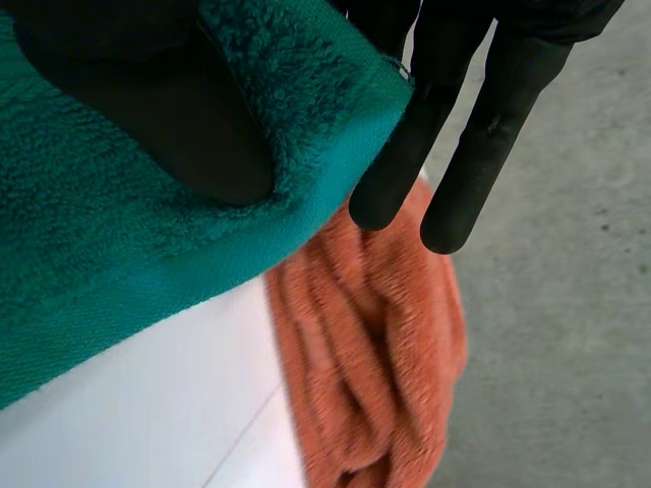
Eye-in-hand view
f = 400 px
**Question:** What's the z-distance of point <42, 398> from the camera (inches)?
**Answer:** 4.9 in

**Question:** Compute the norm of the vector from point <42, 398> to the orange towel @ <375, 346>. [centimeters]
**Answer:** 13.3 cm

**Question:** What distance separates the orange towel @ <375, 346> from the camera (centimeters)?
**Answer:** 19.4 cm

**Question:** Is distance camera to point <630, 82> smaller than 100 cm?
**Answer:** yes

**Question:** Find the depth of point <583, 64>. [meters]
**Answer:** 0.468 m

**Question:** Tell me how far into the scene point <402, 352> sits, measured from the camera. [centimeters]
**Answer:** 18.1 cm

